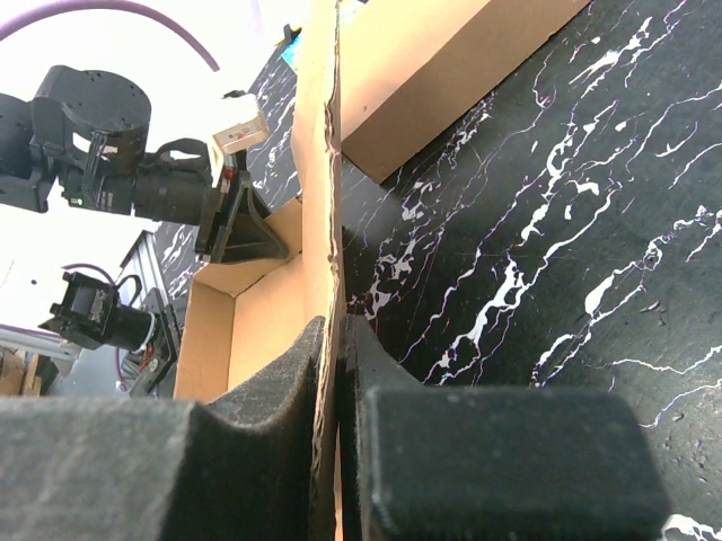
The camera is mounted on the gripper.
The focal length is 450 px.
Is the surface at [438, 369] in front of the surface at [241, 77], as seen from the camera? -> yes
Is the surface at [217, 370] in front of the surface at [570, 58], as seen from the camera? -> no
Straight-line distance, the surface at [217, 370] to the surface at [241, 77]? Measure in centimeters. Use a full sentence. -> A straight line from the surface at [217, 370] to the surface at [241, 77] would be 60.3 cm long.
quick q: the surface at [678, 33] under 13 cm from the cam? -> no
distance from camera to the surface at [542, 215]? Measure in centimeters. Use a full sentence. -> The distance between the lens and the surface at [542, 215] is 31.1 cm.
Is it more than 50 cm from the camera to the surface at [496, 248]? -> no
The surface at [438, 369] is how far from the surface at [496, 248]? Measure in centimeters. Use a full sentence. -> From the surface at [496, 248] to the surface at [438, 369] it is 9.8 cm.
